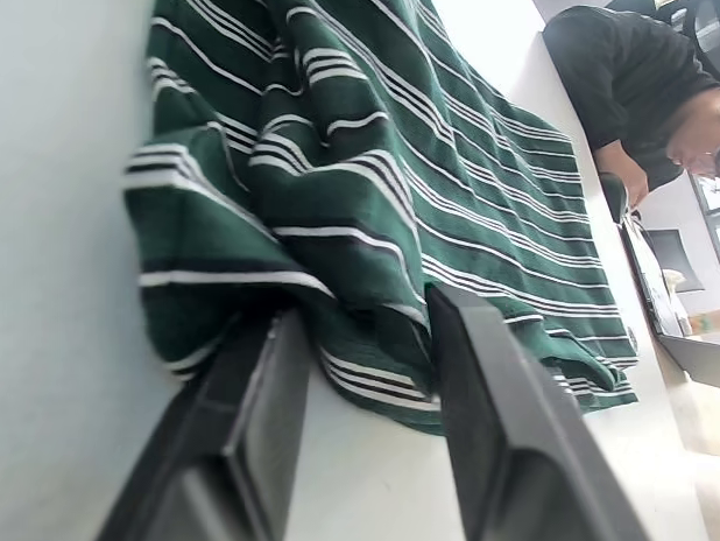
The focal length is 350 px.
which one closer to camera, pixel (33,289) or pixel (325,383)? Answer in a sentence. Of pixel (33,289) and pixel (325,383), nearest the camera position is pixel (33,289).
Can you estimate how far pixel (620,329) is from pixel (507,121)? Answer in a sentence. From pixel (507,121) to pixel (620,329) it is 20.1 centimetres.
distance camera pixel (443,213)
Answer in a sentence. Seen from the camera, pixel (443,213) lies at a depth of 15.9 centimetres.
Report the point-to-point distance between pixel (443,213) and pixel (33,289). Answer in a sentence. The distance separating pixel (443,213) and pixel (33,289) is roughly 13.9 centimetres.
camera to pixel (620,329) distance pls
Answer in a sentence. By my estimate, pixel (620,329) is 30.2 centimetres from the camera.
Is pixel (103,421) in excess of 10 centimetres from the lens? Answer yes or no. No
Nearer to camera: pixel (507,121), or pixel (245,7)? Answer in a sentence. Of pixel (507,121) and pixel (245,7), nearest the camera position is pixel (245,7).
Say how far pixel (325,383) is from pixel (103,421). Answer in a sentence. The direct distance between pixel (325,383) and pixel (103,421) works out to 5.3 centimetres.
